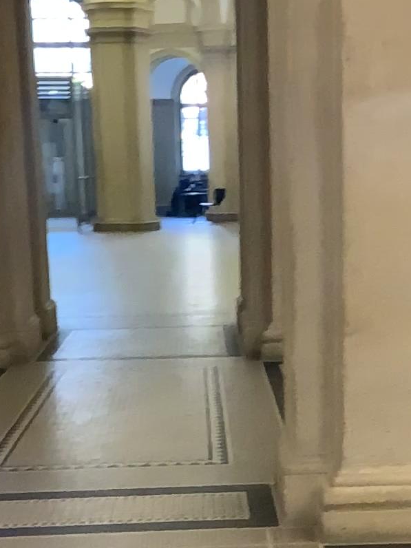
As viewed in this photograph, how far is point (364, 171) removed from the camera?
13.8ft

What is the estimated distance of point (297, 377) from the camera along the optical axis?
15.2ft

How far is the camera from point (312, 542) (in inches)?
166

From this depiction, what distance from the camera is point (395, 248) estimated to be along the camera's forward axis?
4.24 meters

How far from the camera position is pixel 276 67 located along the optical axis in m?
4.51

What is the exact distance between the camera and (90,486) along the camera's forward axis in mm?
4866

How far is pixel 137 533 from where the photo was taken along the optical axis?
440 cm
